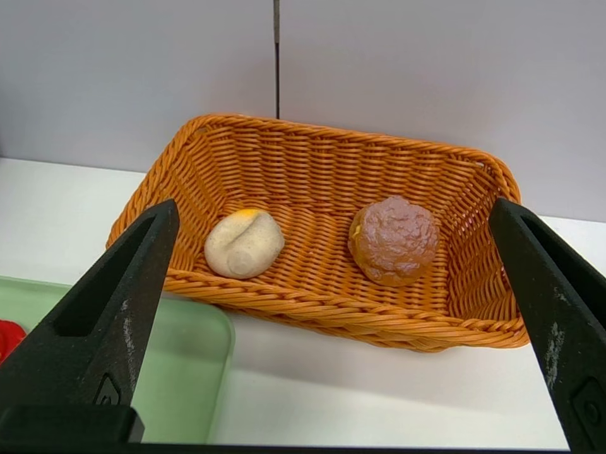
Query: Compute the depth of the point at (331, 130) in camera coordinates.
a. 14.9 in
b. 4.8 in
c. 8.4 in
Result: a
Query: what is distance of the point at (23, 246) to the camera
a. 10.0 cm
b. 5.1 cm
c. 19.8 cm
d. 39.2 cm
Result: d
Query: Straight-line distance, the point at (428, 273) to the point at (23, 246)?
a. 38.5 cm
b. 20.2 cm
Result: a
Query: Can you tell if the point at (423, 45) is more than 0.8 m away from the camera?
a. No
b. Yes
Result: a
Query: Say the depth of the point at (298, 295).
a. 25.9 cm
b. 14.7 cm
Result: a
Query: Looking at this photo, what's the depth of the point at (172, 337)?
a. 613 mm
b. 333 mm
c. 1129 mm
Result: b
